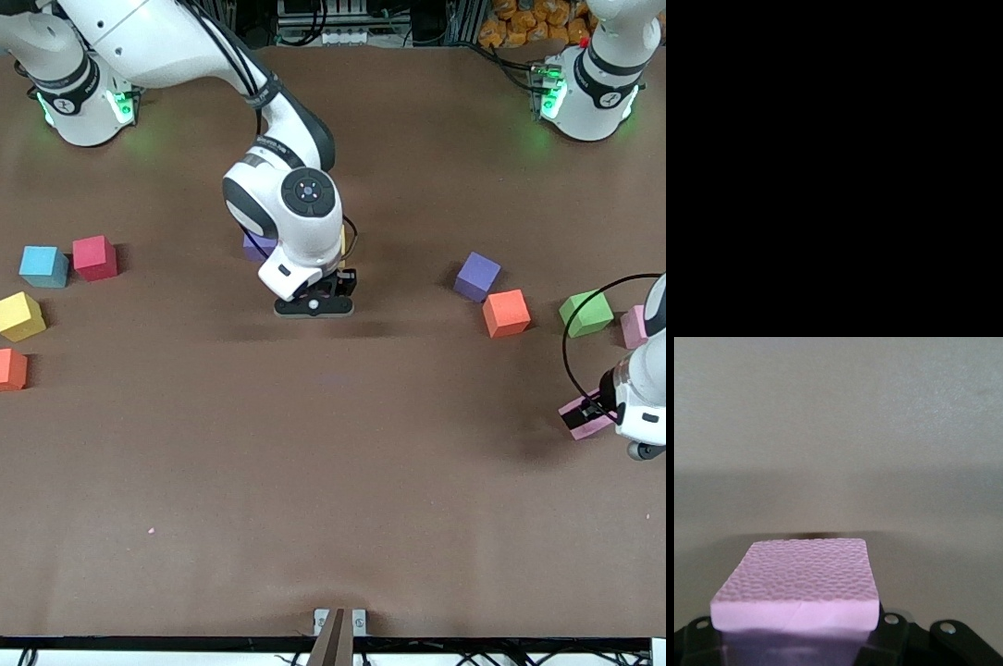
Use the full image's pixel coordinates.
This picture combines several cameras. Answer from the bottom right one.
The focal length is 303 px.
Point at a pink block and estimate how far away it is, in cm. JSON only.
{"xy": [798, 584], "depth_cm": 11.0}
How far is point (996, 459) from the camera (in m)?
0.190
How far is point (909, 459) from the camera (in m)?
0.189
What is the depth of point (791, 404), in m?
0.184
